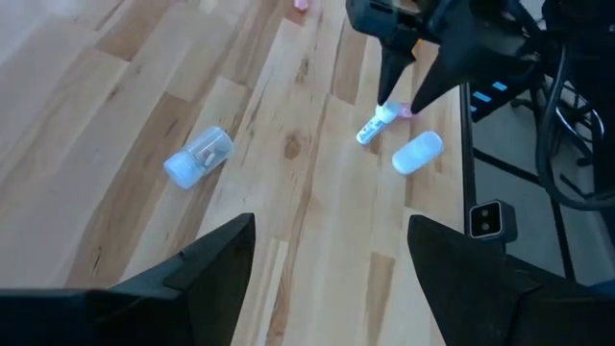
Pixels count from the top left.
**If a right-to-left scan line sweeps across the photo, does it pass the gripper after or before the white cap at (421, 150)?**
after

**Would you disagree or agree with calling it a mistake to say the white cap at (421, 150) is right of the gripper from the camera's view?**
disagree

